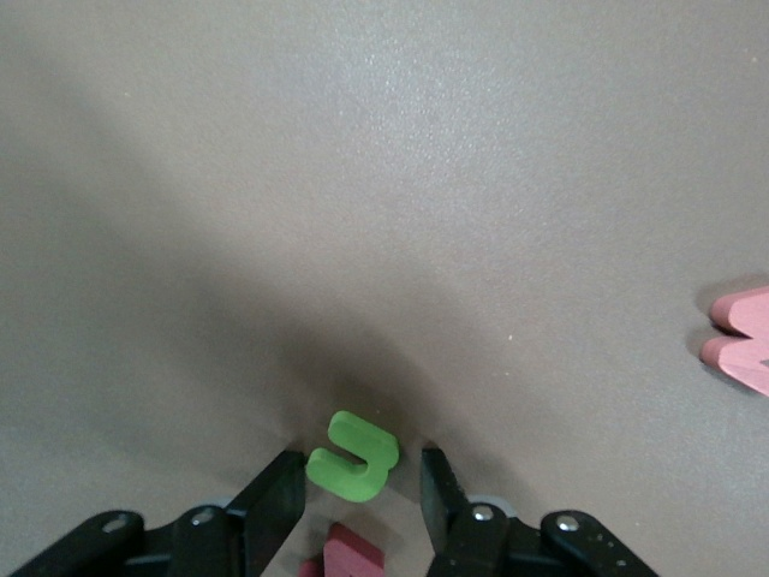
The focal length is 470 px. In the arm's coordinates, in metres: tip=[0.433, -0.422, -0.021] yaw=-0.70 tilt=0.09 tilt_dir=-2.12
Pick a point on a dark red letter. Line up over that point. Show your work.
Dark red letter: pixel (349, 554)
Spot straight below the gripper: (359, 469)
Offset right in the picture ≈ -0.003 m
Offset up in the picture ≈ -0.022 m
Picture right, in the arm's axes = (cos(yaw), sin(yaw)) = (cos(-0.70), sin(-0.70)) = (0.765, -0.644)
Picture up, in the arm's axes = (-sin(yaw), cos(yaw)) = (0.644, 0.765)
Move = offset right × picture right + offset up × picture up = -0.003 × (0.765, -0.644) + (-0.022) × (0.644, 0.765) = (-0.016, -0.015) m
Goal = tip + move = (0.433, -0.422) + (-0.016, -0.015) = (0.417, -0.437) m
Distance to move = √((-0.016)² + (-0.015)²) = 0.022 m
Lined up before the move (within 0.02 m)? 0.022 ≥ 0.02, so no
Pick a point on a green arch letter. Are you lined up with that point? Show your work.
Green arch letter: pixel (374, 464)
Spot straight below the gripper: (359, 469)
Offset right in the picture ≈ 0.007 m
Offset up in the picture ≈ 0.011 m
Picture right, in the arm's axes = (cos(yaw), sin(yaw)) = (cos(-0.70), sin(-0.70)) = (0.765, -0.644)
Picture up, in the arm's axes = (-sin(yaw), cos(yaw)) = (0.644, 0.765)
Move = offset right × picture right + offset up × picture up = 0.007 × (0.765, -0.644) + 0.011 × (0.644, 0.765) = (0.012, 0.004) m
Goal = tip + move = (0.433, -0.422) + (0.012, 0.004) = (0.445, -0.418) m
Distance to move = √(0.012² + 0.004²) = 0.013 m
Lined up (within 0.02 m)? 0.013 < 0.02, so yes
